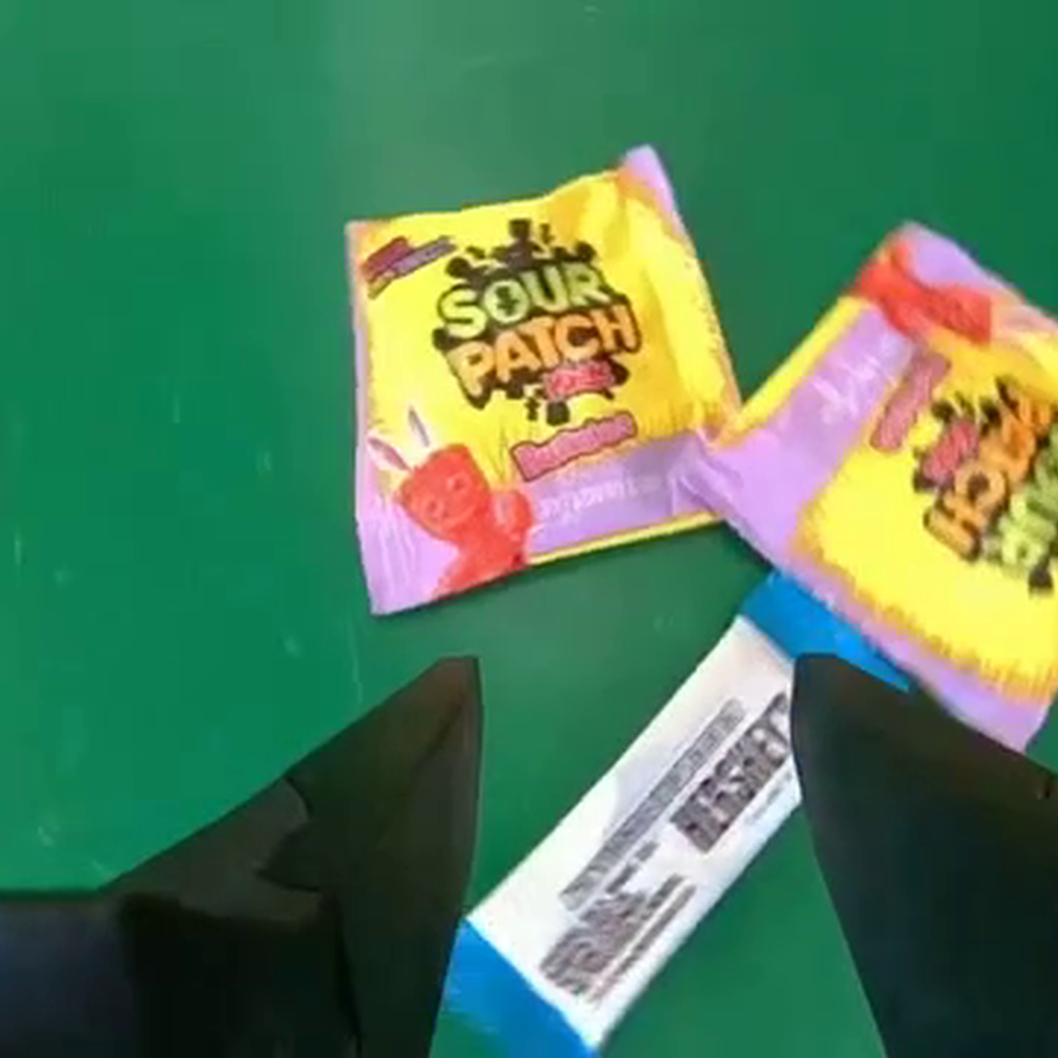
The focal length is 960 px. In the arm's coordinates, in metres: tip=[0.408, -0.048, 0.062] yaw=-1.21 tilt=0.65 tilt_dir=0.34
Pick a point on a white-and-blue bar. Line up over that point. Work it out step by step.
White-and-blue bar: pixel (648, 841)
Spot straight below the gripper: (615, 749)
Error right in the image ≈ 0.006 m
Error up in the image ≈ -0.016 m
Image right, in the arm's axes = (cos(yaw), sin(yaw)) = (cos(-1.21), sin(-1.21)) = (0.353, -0.936)
Image up, in the arm's axes = (-sin(yaw), cos(yaw)) = (0.936, 0.353)
Move = error right × image right + error up × image up = 0.006 × (0.353, -0.936) + (-0.016) × (0.936, 0.353) = (-0.013, -0.011) m
Goal = tip + move = (0.408, -0.048) + (-0.013, -0.011) = (0.395, -0.059) m
Distance to move = √((-0.013)² + (-0.011)²) = 0.017 m
Lined up before the move (within 0.02 m)? 0.017 < 0.02, so yes
